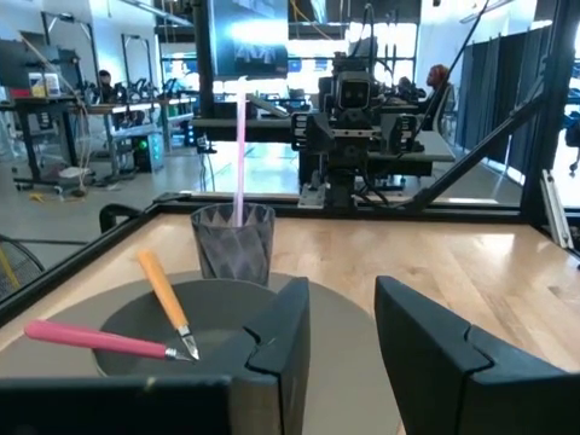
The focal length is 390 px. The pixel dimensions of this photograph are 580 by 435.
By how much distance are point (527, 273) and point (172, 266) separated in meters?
0.516

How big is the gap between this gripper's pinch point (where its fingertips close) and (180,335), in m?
0.294

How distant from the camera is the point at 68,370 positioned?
37.2 cm

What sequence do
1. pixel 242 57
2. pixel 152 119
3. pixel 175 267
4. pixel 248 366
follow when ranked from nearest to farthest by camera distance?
1. pixel 248 366
2. pixel 175 267
3. pixel 242 57
4. pixel 152 119

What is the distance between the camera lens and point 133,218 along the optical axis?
2.469 feet

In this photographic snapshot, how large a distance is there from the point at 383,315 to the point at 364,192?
0.754m

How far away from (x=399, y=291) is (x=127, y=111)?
483.3 cm

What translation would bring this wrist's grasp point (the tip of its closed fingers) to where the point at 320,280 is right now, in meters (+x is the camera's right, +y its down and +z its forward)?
(0.029, 0.067, 0.429)

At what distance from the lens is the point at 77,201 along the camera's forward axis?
3708 millimetres

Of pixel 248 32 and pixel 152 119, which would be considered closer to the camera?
pixel 248 32

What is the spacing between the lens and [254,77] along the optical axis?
130.5 centimetres

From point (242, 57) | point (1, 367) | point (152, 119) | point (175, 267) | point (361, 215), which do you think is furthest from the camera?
point (152, 119)

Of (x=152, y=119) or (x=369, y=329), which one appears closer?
(x=369, y=329)

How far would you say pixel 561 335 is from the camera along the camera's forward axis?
1.329ft

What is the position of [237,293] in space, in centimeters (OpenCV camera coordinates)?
(-5.5, 7.9, 41.1)

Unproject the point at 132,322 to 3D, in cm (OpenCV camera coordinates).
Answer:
(-14.4, 9.6, 36.0)

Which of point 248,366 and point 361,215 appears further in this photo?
point 361,215

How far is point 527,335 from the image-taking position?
0.407 meters

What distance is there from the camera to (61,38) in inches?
178.23

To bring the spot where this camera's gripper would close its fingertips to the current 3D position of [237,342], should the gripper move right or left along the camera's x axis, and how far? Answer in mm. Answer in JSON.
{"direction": "left", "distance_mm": 23}

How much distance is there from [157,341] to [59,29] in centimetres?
530.8

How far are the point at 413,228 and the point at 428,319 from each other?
0.681 metres

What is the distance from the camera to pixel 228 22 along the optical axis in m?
1.144

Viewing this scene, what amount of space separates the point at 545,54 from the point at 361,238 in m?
0.469

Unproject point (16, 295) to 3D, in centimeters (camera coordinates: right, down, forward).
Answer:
(-33.8, 9.7, 49.0)

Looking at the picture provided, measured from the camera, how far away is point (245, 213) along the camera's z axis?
0.477 metres

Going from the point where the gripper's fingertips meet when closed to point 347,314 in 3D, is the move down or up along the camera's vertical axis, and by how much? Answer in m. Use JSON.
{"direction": "down", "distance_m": 0.094}
